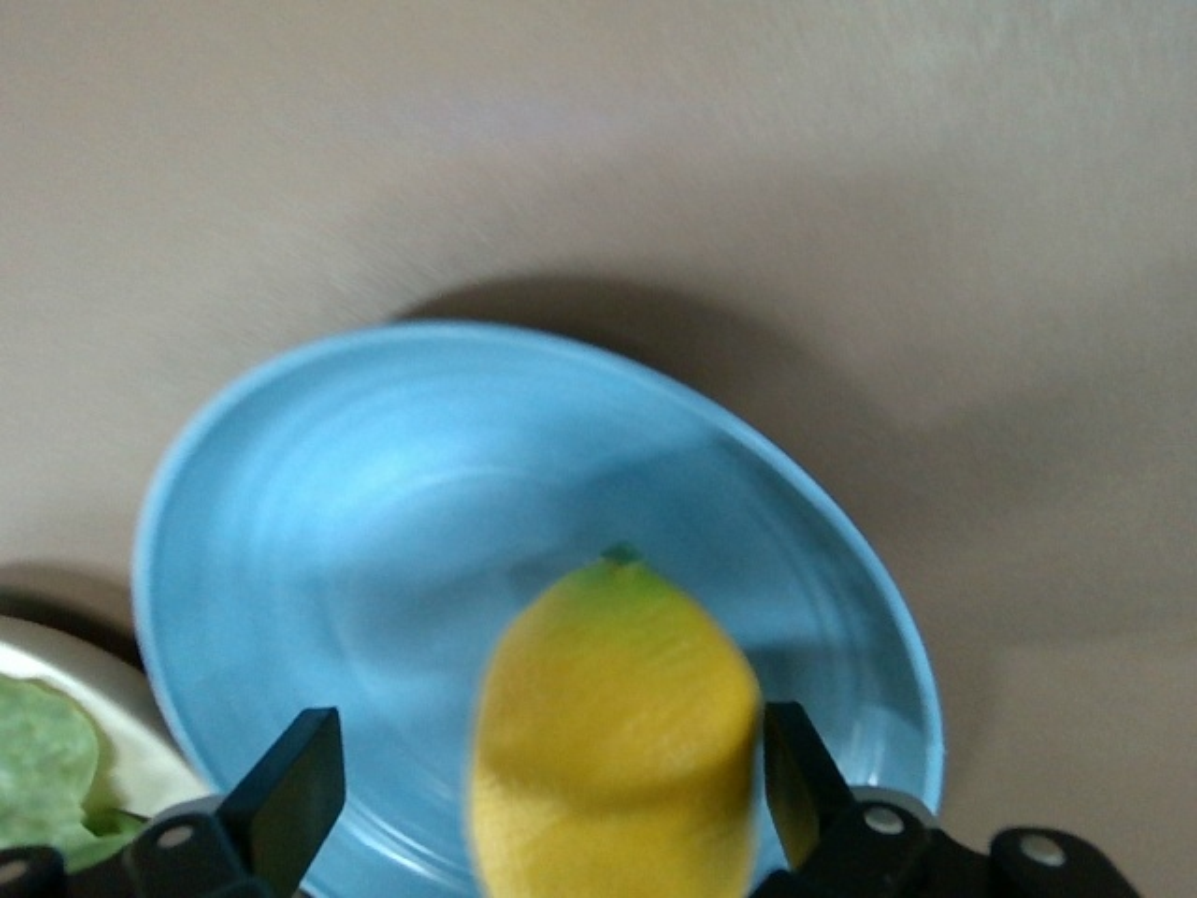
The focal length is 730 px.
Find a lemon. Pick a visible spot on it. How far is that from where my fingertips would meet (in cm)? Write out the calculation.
Where the fingertips would meet: at (555, 715), depth ≈ 16.4 cm
Lemon: at (621, 702), depth ≈ 13.9 cm
Forward = object depth − fingertip depth = 13.9 − 16.4 = -2.5 cm
Right of the fingertips ≈ 1.4 cm
Down from the fingertips ≈ -1.1 cm
Total distance = √(forward² + right² + down²) = √((-2.5)² + 1.4² + (-1.1)²) = 3.1 cm
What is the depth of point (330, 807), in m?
0.14
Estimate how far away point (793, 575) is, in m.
0.16
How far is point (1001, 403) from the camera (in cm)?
14.4
